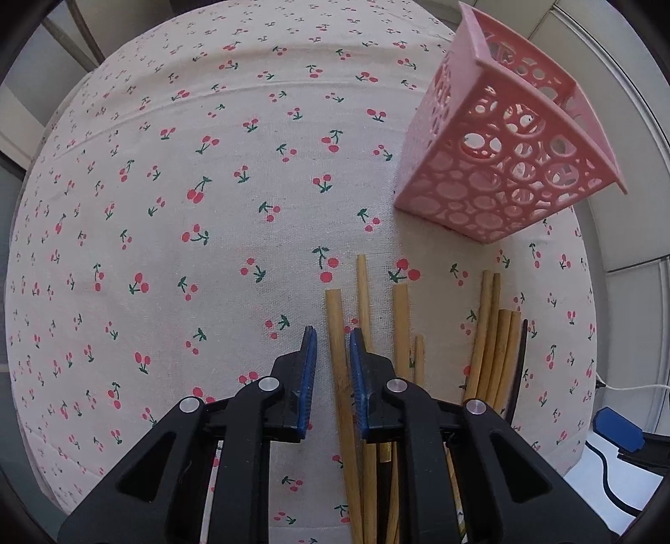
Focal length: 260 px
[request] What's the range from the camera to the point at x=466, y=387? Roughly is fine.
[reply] roughly 12 cm
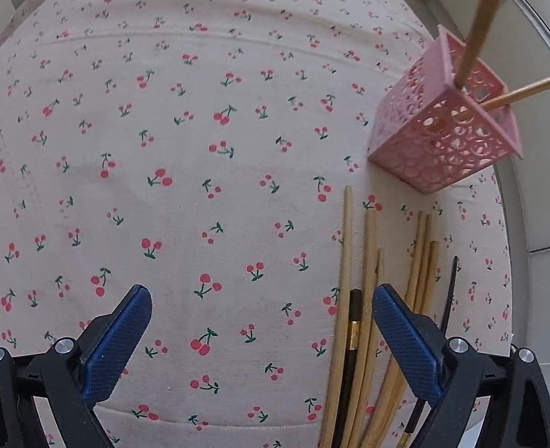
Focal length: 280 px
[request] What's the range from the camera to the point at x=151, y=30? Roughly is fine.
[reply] roughly 19 cm
